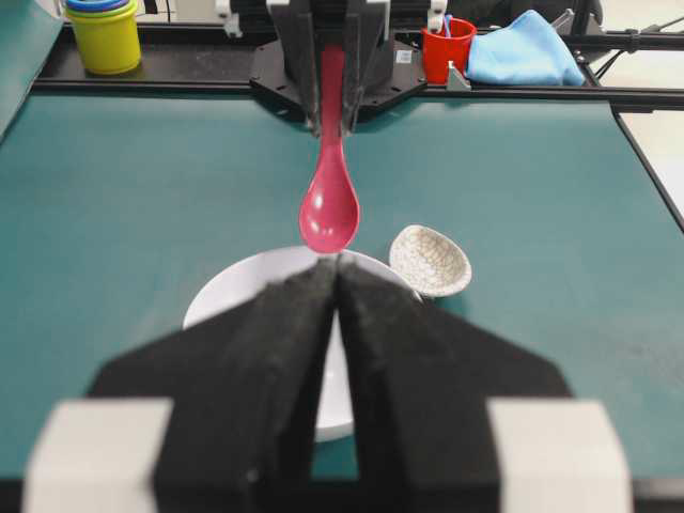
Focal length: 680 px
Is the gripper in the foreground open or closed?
It appears closed.
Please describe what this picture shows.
A robot's gripper is positioned above a teal work surface holding various dishes, with another robotic arm and several containers visible beyond it.
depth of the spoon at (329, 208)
13.1 inches
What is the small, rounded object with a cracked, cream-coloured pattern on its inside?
It appears to be a small bowl.
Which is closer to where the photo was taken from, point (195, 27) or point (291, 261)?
point (291, 261)
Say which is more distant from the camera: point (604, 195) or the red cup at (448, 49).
the red cup at (448, 49)
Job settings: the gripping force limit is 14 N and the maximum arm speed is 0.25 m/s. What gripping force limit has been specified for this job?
The specified gripping force limit is 14 N.
